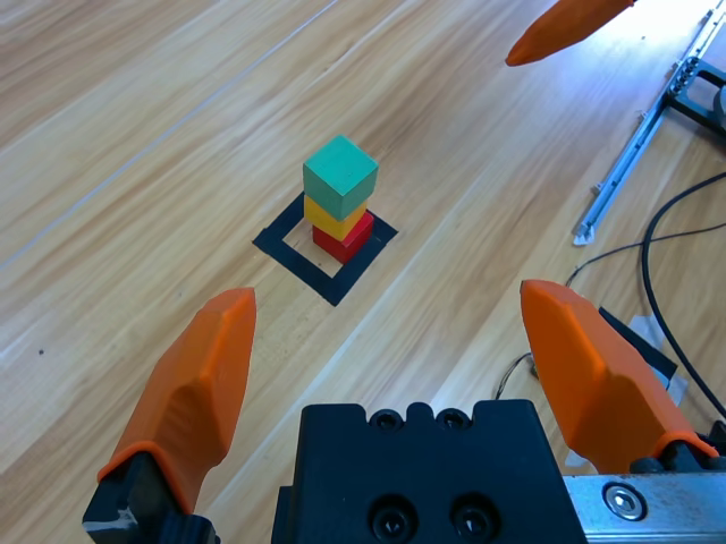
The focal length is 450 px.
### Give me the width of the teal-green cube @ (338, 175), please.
~5.4 cm

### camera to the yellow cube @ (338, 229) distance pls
~37.7 cm

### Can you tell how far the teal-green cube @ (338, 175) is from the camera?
~33.0 cm

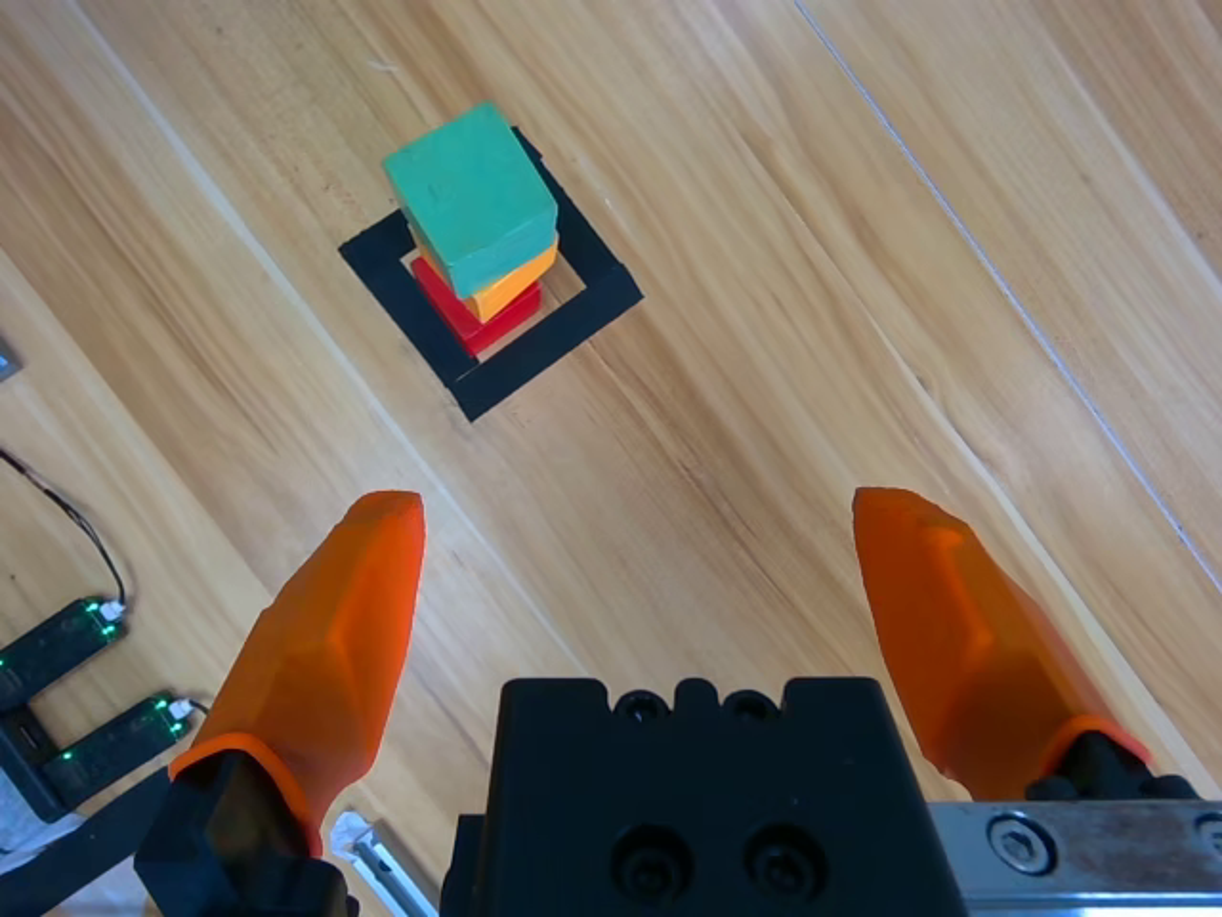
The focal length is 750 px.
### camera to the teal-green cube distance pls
~23.4 cm

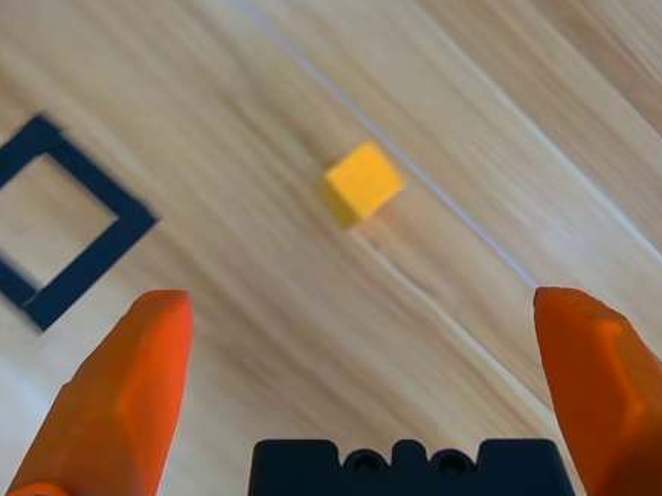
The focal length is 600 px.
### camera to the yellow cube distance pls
~38.9 cm

